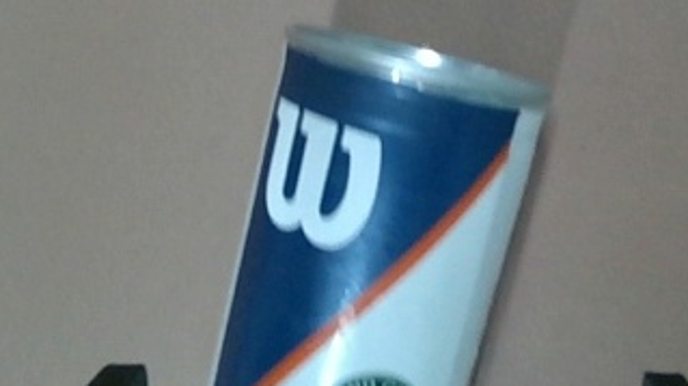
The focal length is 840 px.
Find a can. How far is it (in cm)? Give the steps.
Pixel: (359, 356)
Endpoints: (227, 314), (473, 370)
Apparent span = sqrt((473 - 227)**2 + (370 - 314)**2) = 252 px
Real span ~ 6.8 cm
Distance from the camera = focal length * real span / apparent span = 840 * 6.8 / 252 = 22.7 cm
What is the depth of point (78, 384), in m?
0.292
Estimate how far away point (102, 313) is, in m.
0.288
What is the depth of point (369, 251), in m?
0.206
